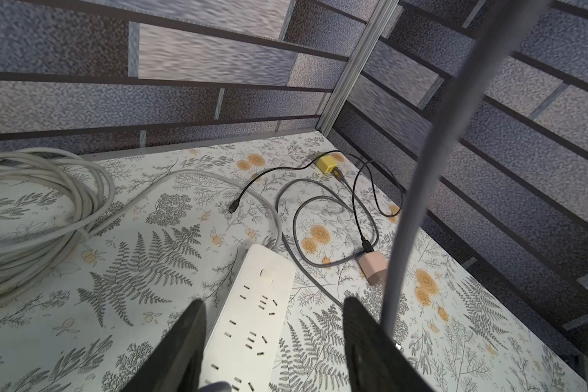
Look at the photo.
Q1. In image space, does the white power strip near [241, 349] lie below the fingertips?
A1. yes

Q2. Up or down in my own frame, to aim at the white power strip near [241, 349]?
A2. down

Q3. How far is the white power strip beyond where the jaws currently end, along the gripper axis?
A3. roughly 0.093 meters

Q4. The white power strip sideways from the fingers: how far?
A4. 0.031 meters to the left

